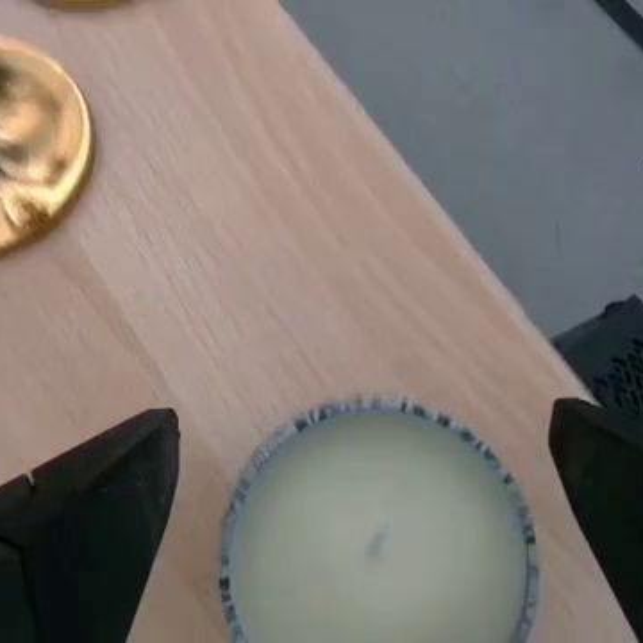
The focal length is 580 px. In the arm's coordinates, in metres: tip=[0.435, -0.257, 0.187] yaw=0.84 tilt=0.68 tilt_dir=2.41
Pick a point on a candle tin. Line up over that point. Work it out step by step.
Candle tin: at (375, 529)
Where the gripper would land: (364, 427)
Gap right in the image ≈ 0.002 m
Gap up in the image ≈ -0.019 m
Image right, in the arm's axes = (cos(yaw), sin(yaw)) = (cos(0.84), sin(0.84)) = (0.667, 0.745)
Image up, in the arm's axes = (-sin(yaw), cos(yaw)) = (-0.745, 0.667)
Move = gap right · image right + gap up · image up = 0.002 · (0.667, 0.745) + (-0.019) · (-0.745, 0.667) = (0.015, -0.011) m
New position = tip + move = (0.435, -0.257) + (0.015, -0.011) = (0.450, -0.268) m
Length of the move = √(0.015² + (-0.011)²) = 0.019 m
Lined up to begin with (within 0.02 m)? 0.019 < 0.02, so yes
